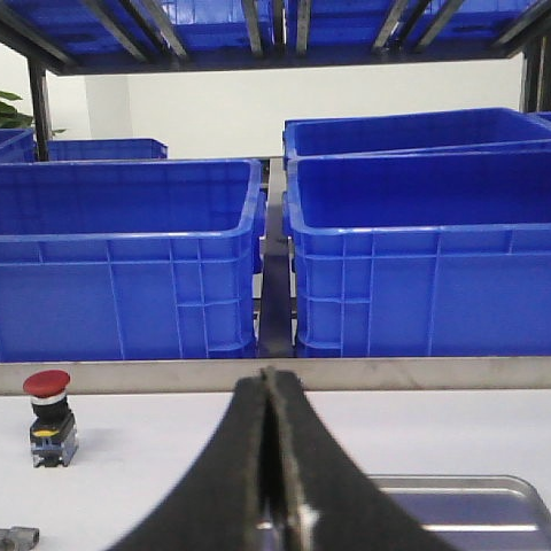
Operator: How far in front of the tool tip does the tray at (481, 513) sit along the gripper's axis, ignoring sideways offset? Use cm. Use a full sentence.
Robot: The forward offset of the tray at (481, 513) from the gripper's fingertips along the tool axis is 22.6 cm.
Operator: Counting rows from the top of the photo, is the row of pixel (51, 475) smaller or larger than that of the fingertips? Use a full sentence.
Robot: The row number is larger for pixel (51, 475).
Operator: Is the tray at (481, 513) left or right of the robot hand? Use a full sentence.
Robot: The side of the gripper that the tray at (481, 513) is on is the right.
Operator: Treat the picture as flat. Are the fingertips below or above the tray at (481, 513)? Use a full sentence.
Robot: The fingertips appear above the tray at (481, 513) in the picture.
